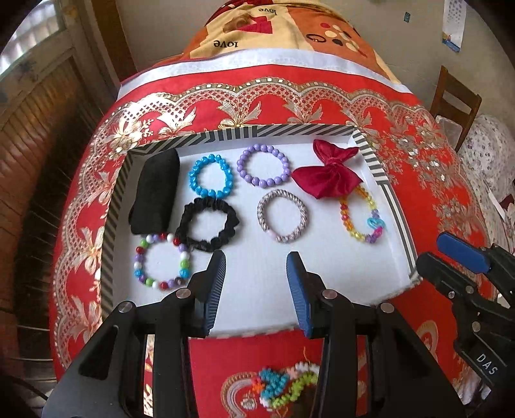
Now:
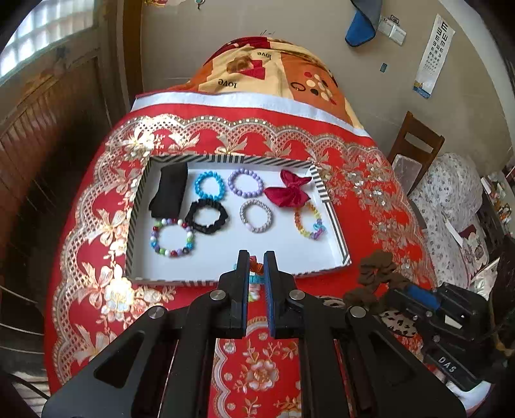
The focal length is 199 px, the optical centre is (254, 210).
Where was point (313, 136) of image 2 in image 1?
[348, 93]
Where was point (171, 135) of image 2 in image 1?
[160, 117]
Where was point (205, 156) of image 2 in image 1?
[202, 135]
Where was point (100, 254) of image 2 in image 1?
[86, 285]
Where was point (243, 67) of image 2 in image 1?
[244, 25]
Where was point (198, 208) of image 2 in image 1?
[195, 214]
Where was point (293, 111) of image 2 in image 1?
[317, 64]
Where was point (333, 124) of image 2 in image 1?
[369, 78]
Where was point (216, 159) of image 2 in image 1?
[217, 136]
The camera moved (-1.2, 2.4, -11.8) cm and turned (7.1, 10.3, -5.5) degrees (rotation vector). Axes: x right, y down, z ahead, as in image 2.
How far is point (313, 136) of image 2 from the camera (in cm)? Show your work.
Match in image 1: (348, 93)
Lens distortion: too large to triangulate
Depth ≈ 47.5 cm
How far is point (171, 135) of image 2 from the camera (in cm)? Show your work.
Match in image 1: (160, 117)
Lens distortion: too large to triangulate
Depth ≈ 39.0 cm
